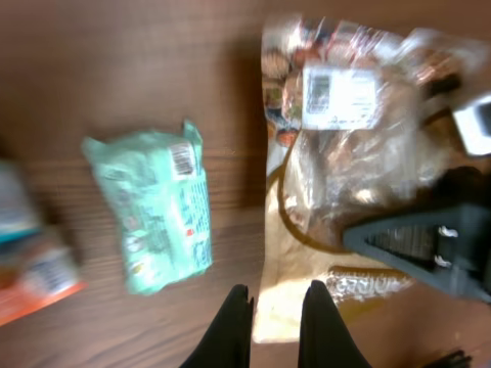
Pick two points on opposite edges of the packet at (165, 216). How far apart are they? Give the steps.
Actual span ≈ 11.8 cm
Endpoints: (139, 133), (185, 278)
Span in the image = sqrt((185 - 139)^2 + (278 - 133)^2) = 152 px
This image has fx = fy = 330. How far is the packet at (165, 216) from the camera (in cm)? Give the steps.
Distance = focal length * actual span / span in the image = 330 * 11.8 / 152 = 25.6 cm
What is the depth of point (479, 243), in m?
0.20
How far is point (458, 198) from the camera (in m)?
0.21
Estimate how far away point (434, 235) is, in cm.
21.3
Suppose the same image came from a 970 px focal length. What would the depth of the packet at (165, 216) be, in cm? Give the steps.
Distance = focal length * actual span / span in the image = 970 * 11.8 / 152 = 75.3 cm
